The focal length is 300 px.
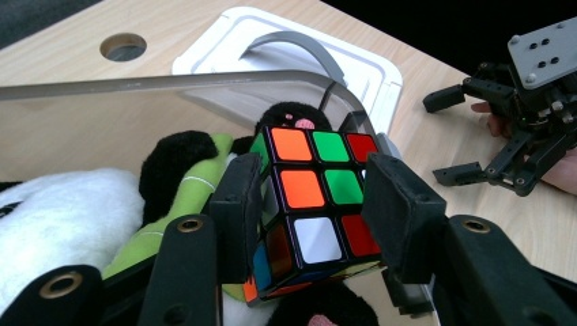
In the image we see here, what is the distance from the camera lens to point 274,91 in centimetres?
17.0

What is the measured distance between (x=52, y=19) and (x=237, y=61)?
1.379m

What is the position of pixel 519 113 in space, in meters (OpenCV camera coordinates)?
(0.203, -0.044, 0.258)

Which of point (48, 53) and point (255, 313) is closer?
point (255, 313)

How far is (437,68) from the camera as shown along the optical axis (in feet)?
1.285

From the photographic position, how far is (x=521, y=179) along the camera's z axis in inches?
9.24

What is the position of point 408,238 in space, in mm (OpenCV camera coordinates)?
(30, 19, 73)

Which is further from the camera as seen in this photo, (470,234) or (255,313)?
(255,313)

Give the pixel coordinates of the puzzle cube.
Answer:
[313, 197]

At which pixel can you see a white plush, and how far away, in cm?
(61, 209), 12.5 cm

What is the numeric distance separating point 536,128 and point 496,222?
3.71 inches

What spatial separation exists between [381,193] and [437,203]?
18 mm

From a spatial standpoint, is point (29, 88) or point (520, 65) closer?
point (29, 88)

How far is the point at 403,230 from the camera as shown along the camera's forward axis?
0.074 meters

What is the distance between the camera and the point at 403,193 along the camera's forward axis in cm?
7.5

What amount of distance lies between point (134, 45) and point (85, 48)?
0.052 metres

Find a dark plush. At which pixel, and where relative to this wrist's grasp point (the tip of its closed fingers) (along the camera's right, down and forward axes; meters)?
(293,116), offset (-0.007, -0.033, 0.047)

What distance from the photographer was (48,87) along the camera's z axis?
0.141 metres

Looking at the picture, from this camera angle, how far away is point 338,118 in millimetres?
166

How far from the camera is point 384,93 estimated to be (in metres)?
0.339
